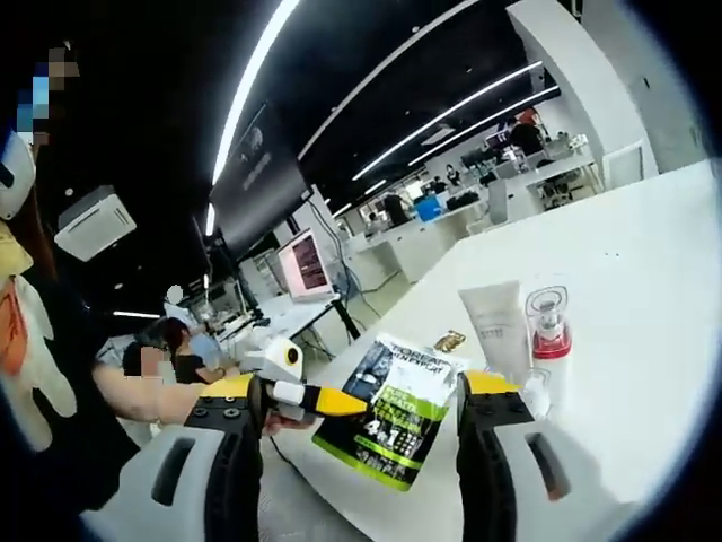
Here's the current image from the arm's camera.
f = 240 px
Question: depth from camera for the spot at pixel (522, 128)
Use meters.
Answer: 2.89

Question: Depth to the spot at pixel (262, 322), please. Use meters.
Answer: 0.90

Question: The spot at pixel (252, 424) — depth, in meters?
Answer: 0.07

